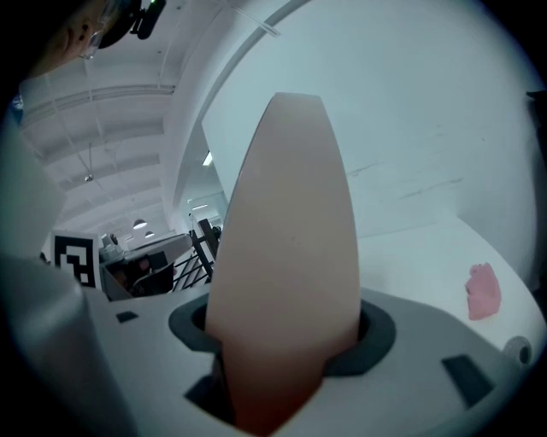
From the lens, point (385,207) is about 432 millimetres away.
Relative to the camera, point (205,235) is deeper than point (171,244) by 1864 millimetres.
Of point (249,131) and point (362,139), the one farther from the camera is point (249,131).
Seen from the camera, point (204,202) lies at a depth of 4717 millimetres.
